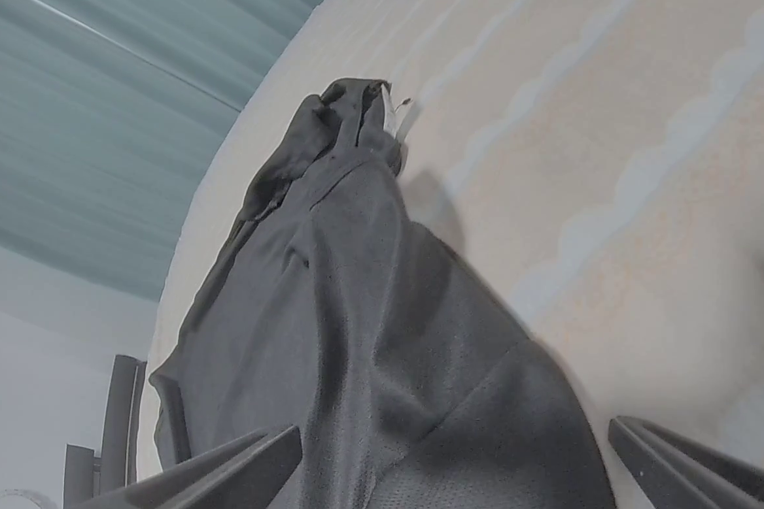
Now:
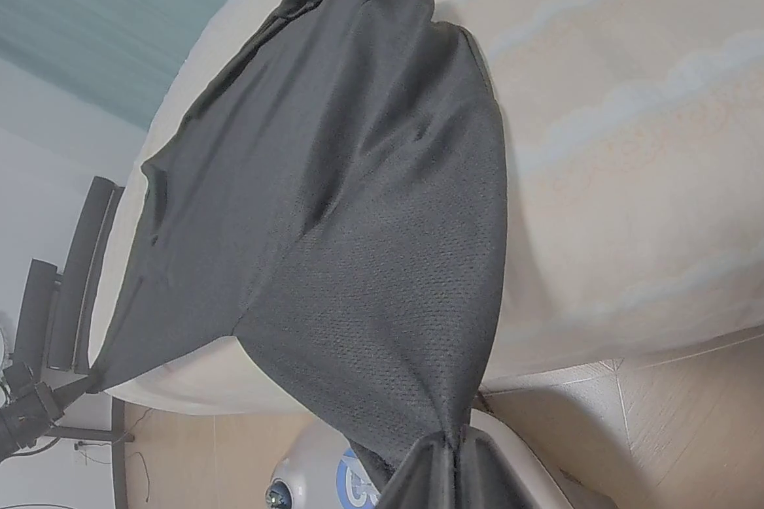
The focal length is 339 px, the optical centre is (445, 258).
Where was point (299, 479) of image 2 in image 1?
out of view
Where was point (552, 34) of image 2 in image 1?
[600, 292]
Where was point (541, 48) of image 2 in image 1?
[592, 323]
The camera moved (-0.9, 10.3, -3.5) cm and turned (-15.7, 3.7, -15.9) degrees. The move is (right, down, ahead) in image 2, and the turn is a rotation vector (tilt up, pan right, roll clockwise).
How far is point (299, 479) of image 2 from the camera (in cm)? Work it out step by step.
Same point in image 1: out of view, so can't triangulate
Estimated depth ~ 34.8 cm
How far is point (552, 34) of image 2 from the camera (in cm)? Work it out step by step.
Same point in image 1: (600, 292)
Lens distortion: too large to triangulate
Estimated depth ~ 14.2 cm
